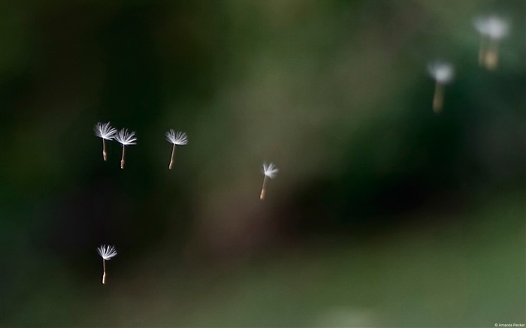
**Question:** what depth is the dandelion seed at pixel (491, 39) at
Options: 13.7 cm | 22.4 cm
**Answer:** 22.4 cm

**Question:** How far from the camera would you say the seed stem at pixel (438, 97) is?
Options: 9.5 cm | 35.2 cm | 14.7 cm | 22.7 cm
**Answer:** 22.7 cm

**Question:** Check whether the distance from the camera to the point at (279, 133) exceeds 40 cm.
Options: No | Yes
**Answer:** No

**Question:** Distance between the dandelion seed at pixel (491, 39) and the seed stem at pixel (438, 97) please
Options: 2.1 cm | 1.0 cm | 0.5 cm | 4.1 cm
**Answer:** 2.1 cm

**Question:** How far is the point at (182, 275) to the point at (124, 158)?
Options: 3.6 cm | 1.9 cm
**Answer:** 3.6 cm

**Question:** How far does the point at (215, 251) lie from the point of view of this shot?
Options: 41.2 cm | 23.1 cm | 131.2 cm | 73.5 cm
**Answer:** 23.1 cm

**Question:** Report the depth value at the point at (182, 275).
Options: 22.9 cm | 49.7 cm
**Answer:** 22.9 cm

